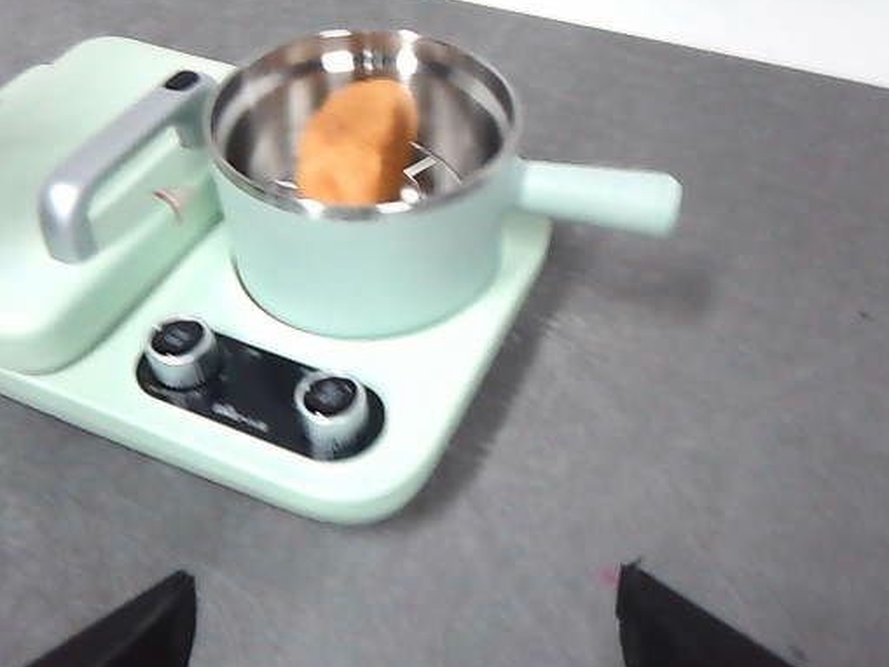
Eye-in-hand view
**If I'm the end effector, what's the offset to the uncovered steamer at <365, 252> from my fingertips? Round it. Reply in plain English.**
The end effector reaches the uncovered steamer at <365, 252> with its fingertips after moving 1 inch to the left, 0 inches up and 10 inches forward.

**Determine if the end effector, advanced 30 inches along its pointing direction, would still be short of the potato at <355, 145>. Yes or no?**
No

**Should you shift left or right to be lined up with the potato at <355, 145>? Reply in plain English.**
With the gripper as reference, the potato at <355, 145> sits to the left.

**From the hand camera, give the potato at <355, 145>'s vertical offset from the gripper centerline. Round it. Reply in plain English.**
Looking through the wrist camera, the vertical separation between the gripper's forward line and the potato at <355, 145> is 2 inches up.

